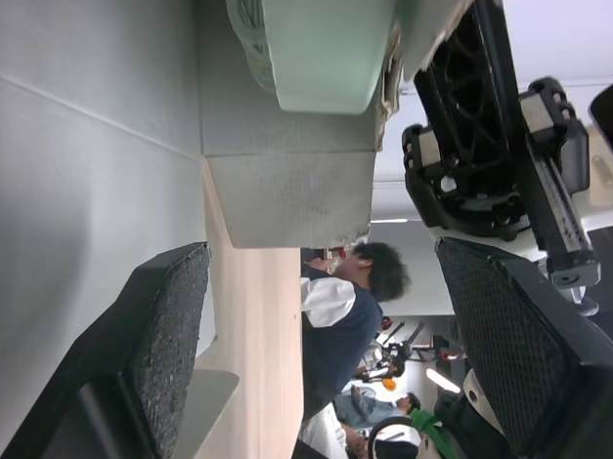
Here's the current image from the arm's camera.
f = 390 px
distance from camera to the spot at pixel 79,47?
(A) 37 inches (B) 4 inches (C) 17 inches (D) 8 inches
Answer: (B) 4 inches
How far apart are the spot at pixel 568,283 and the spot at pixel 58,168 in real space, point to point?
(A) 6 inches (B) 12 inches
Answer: (A) 6 inches
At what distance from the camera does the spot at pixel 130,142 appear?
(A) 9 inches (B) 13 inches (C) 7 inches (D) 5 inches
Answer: (D) 5 inches
